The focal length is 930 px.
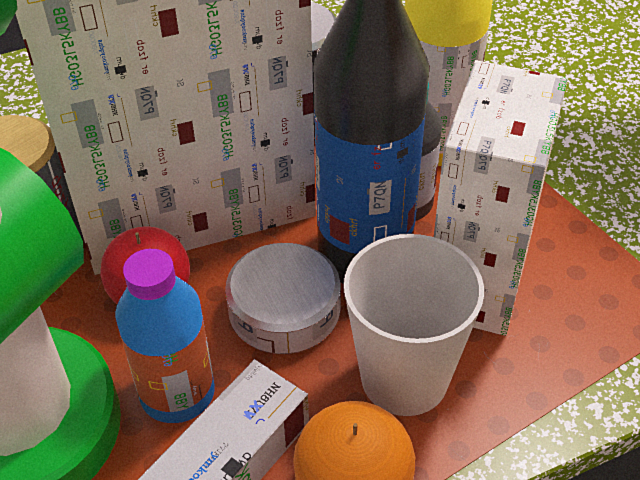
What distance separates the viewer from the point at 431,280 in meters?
0.64

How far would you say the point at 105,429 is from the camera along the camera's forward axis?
1.998 feet

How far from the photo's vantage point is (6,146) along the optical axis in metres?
0.68

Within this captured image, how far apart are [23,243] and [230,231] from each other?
0.27m

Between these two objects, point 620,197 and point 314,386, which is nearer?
point 314,386

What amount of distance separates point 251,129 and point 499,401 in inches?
10.42

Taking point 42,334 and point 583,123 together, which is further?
point 583,123

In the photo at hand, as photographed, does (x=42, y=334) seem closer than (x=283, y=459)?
Yes

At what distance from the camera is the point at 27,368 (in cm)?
54.9

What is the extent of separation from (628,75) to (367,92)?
419 millimetres

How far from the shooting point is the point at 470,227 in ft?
2.03

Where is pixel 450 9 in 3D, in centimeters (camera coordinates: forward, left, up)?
(70.0, -9.8, 17.4)

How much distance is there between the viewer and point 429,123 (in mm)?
707

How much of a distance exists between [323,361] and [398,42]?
0.787 ft

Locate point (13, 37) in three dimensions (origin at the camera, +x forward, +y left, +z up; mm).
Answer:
(2386, 788, 521)

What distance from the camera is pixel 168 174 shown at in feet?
2.25

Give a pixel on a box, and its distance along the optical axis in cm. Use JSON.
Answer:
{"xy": [497, 177], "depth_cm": 58.0}

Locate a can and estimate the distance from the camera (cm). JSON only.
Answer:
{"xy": [283, 298], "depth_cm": 67.3}

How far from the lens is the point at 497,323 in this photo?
0.68 meters
